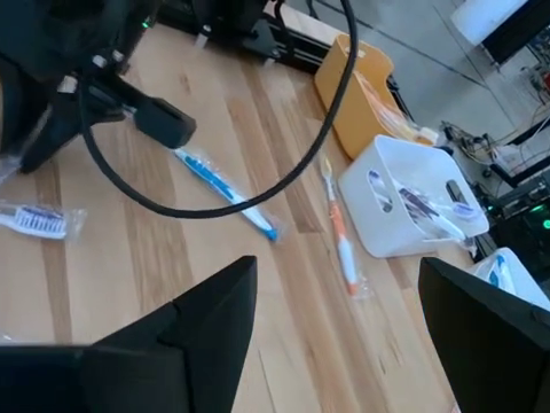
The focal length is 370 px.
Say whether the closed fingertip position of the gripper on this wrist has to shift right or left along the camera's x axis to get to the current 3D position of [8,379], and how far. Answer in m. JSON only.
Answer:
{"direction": "left", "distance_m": 0.045}

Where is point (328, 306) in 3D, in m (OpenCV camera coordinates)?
(0.055, 0.102, 0.378)

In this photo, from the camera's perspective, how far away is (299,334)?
0.343 metres

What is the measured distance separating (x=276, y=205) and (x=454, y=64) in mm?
4973

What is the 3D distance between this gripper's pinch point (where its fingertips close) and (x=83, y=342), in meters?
0.213

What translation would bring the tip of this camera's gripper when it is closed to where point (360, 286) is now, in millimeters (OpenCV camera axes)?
(78, 71, 307)

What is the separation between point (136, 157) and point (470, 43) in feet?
19.802

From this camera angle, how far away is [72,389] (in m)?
0.038

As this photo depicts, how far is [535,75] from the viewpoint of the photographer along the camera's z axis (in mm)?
4534

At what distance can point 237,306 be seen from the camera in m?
0.086

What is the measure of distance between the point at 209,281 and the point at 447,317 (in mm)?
57

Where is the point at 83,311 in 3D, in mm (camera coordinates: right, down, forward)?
(-128, 70, 259)

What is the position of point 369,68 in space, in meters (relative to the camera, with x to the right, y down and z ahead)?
(0.161, -0.235, 0.623)

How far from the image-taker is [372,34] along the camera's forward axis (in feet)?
11.337

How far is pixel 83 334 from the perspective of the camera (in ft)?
0.829

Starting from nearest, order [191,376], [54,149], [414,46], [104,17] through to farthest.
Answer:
[191,376] → [104,17] → [54,149] → [414,46]

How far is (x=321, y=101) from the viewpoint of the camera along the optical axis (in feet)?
1.923

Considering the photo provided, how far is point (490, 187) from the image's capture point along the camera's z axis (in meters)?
3.146

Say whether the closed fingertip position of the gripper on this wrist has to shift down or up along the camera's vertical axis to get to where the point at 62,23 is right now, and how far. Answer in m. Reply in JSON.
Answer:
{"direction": "up", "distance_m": 0.109}

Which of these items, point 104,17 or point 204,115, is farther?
point 204,115

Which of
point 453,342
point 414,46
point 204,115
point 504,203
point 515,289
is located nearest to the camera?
point 453,342

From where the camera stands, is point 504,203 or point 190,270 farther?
point 504,203

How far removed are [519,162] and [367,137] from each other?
133.85 inches

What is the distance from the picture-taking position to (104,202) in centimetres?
30.8

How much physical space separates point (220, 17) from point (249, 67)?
0.231ft

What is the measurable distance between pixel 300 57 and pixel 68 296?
0.470 metres
